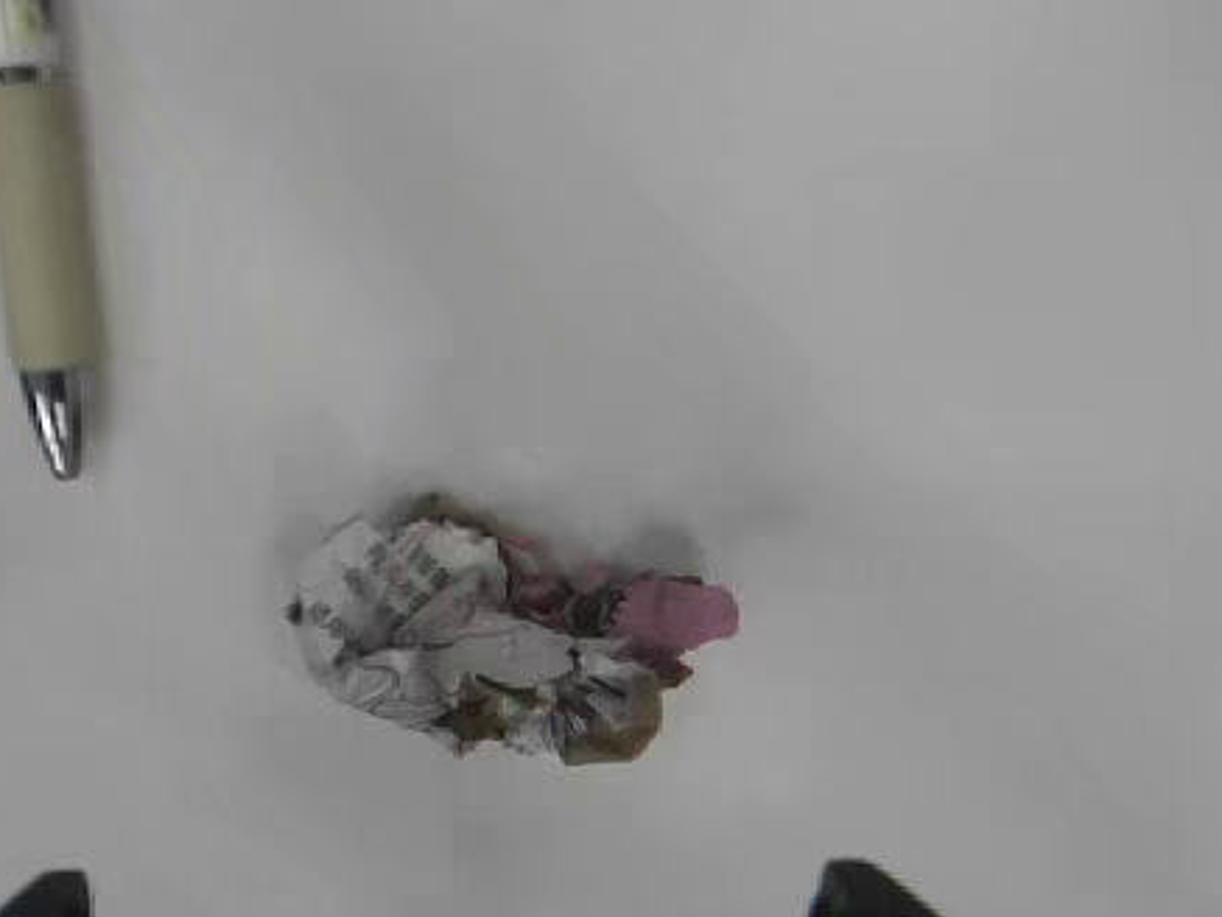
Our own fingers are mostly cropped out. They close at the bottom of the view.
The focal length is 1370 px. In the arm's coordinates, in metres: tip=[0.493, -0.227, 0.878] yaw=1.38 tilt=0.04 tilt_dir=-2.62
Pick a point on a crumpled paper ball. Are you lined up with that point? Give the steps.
Crumpled paper ball: at (499, 636)
Where the gripper would land: (449, 577)
Error right in the picture ≈ 0.007 m
Error up in the picture ≈ -0.007 m
Picture right, in the arm's axes = (cos(yaw), sin(yaw)) = (cos(1.38), sin(1.38)) = (0.190, 0.982)
Picture up, in the arm's axes = (-sin(yaw), cos(yaw)) = (-0.982, 0.190)
Move = error right × picture right + error up × picture up = 0.007 × (0.190, 0.982) + (-0.007) × (-0.982, 0.190) = (0.008, 0.006) m
Goal = tip + move = (0.493, -0.227) + (0.008, 0.006) = (0.501, -0.221) m
Length of the move = √(0.008² + 0.006²) = 0.010 m
Lined up (within 0.02 m)? 0.010 < 0.02, so yes
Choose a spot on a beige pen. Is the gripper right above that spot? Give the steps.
Beige pen: at (29, 241)
Where the gripper would land: (449, 577)
Error right in the picture ≈ -0.058 m
Error up in the picture ≈ 0.045 m
Picture right, in the arm's axes = (cos(yaw), sin(yaw)) = (cos(1.38), sin(1.38)) = (0.190, 0.982)
Picture up, in the arm's axes = (-sin(yaw), cos(yaw)) = (-0.982, 0.190)
Move = error right × picture right + error up × picture up = -0.058 × (0.190, 0.982) + 0.045 × (-0.982, 0.190) = (-0.055, -0.048) m
Goal = tip + move = (0.493, -0.227) + (-0.055, -0.048) = (0.438, -0.275) m
Length of the move = √((-0.055)² + (-0.048)²) = 0.073 m
Lined up (within 0.02 m)? 0.073 ≥ 0.02, so no
